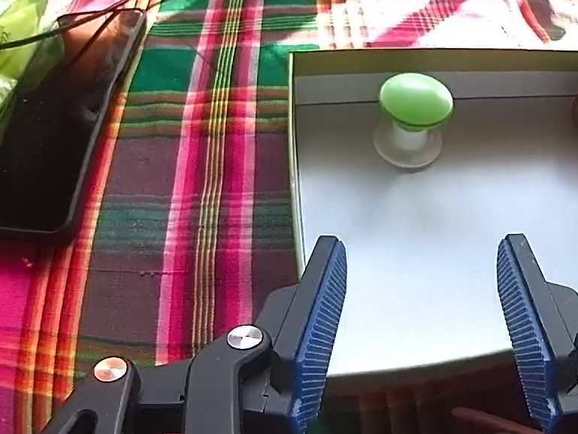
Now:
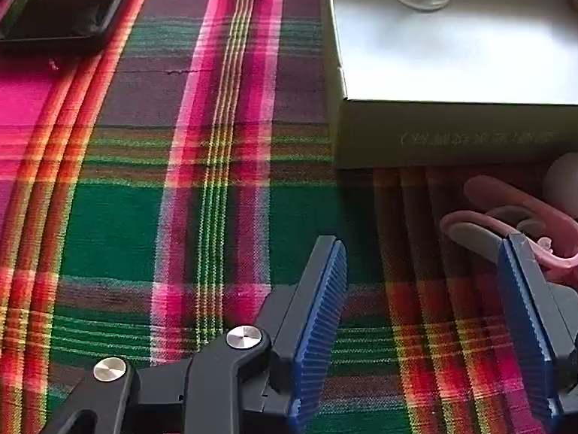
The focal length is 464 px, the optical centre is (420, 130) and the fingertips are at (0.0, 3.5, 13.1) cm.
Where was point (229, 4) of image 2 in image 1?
[197, 177]
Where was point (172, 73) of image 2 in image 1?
[145, 275]
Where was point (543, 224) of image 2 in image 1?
out of view
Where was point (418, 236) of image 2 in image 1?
out of view
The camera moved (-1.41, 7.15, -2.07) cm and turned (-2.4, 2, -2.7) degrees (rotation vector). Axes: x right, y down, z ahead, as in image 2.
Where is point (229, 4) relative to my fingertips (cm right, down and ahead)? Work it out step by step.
Same point in image 1: (197, 177)
Lens distortion: too large to triangulate
Depth ≈ 21.3 cm
Right of the camera ≈ -9.6 cm
Down from the camera ≈ -6.3 cm
Offset = (right, down, depth) - fingertips = (-9.6, -6.3, 21.3) - (0.0, 3.5, 13.1) = (-9.6, -9.8, 8.2) cm
Would closing now pinch that exact spot? no
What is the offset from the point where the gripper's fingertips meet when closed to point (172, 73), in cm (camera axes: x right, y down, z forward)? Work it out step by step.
Same point in image 1: (145, 275)
Lens distortion: too large to triangulate
Depth ≈ 17.7 cm
Right of the camera ≈ -10.6 cm
Down from the camera ≈ -2.4 cm
Offset = (right, down, depth) - fingertips = (-10.6, -2.4, 17.7) - (0.0, 3.5, 13.1) = (-10.6, -5.9, 4.6) cm
Would closing now pinch that exact spot? no
